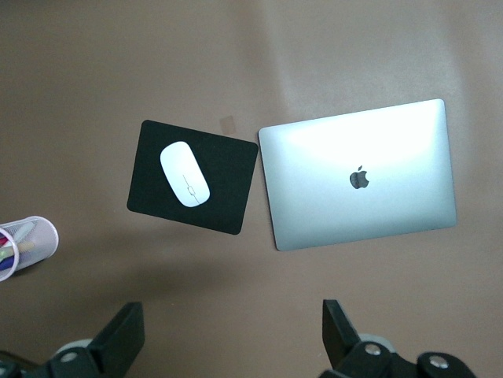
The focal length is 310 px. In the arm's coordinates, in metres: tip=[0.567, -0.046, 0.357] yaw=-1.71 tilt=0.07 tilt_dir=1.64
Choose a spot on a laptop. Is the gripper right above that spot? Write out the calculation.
Laptop: pixel (361, 174)
Where the gripper would land: (263, 206)
Gap right in the image ≈ 0.163 m
Gap up in the image ≈ 0.052 m
Image right, in the arm's axes = (cos(yaw), sin(yaw)) = (cos(-1.71), sin(-1.71)) = (-0.139, -0.990)
Image up, in the arm's axes = (-sin(yaw), cos(yaw)) = (0.990, -0.139)
Move = gap right × image right + gap up × image up = 0.163 × (-0.139, -0.990) + 0.052 × (0.990, -0.139) = (0.029, -0.169) m
Goal = tip + move = (0.567, -0.046) + (0.029, -0.169) = (0.596, -0.215) m
Length of the move = √(0.029² + (-0.169)²) = 0.171 m
Lined up (within 0.02 m)? 0.171 ≥ 0.02, so no
